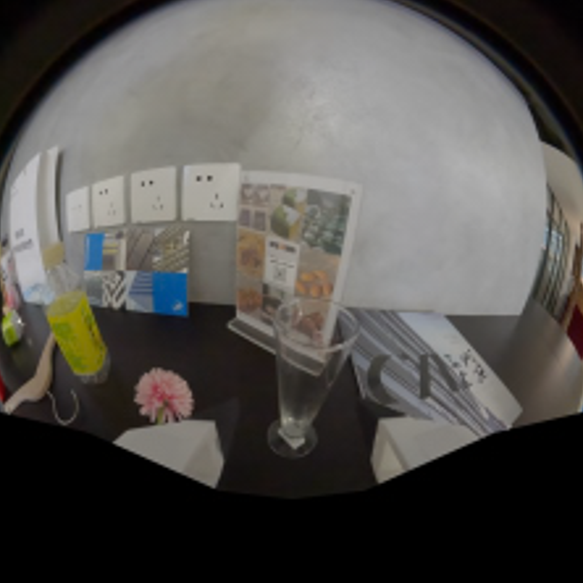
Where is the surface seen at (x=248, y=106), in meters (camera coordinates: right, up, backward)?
(-0.061, 0.262, -0.238)

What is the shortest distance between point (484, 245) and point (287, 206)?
1.444 feet

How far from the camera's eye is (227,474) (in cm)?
14.4

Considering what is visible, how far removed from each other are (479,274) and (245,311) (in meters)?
0.496

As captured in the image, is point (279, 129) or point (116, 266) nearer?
point (279, 129)

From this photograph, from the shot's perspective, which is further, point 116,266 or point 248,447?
point 116,266

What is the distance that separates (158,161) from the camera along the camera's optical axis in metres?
0.261

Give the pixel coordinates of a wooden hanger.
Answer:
(35, 382)

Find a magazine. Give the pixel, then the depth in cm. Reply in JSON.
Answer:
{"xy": [431, 368], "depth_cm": 26.4}

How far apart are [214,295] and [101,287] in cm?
22.9

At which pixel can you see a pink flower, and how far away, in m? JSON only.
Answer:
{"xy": [161, 392], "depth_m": 0.172}

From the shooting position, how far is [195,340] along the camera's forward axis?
295 millimetres

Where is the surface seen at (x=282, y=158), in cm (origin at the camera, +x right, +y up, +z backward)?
(-1.3, 18.5, -28.2)

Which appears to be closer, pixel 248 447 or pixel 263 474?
pixel 263 474

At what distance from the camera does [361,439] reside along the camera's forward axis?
186mm

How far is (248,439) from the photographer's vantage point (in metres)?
0.180

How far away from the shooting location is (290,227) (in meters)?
0.240

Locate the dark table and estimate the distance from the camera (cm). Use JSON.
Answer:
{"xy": [208, 358], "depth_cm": 26.8}

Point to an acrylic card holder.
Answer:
(295, 261)

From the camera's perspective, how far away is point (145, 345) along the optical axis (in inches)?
10.45

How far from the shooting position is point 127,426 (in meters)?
0.155

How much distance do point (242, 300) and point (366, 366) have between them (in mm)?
188
